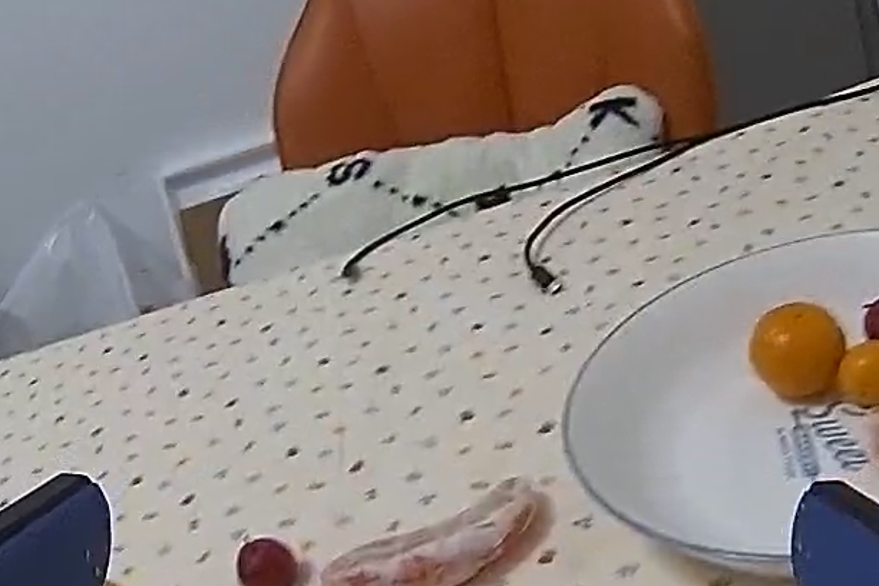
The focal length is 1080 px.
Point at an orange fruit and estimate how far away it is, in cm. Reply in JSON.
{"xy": [792, 347], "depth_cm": 40.2}
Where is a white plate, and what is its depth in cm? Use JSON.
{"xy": [681, 444], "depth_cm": 41.1}
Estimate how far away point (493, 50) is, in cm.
112.4
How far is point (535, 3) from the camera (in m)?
1.084
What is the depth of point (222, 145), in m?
1.964
